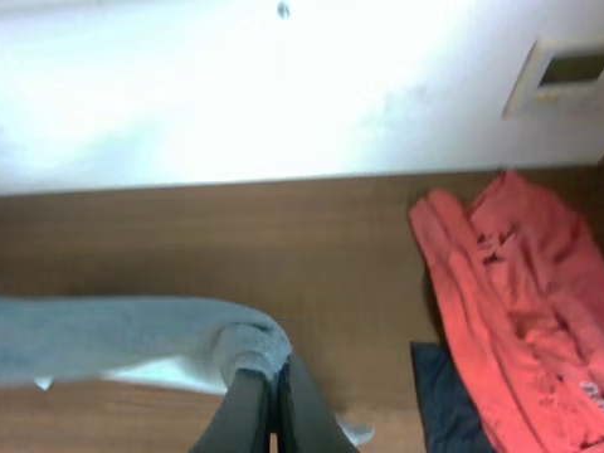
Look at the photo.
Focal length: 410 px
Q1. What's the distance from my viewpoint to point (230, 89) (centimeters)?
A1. I'd say 62 centimeters.

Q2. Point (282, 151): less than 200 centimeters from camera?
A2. yes

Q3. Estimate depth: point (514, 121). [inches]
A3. Approximately 28 inches.

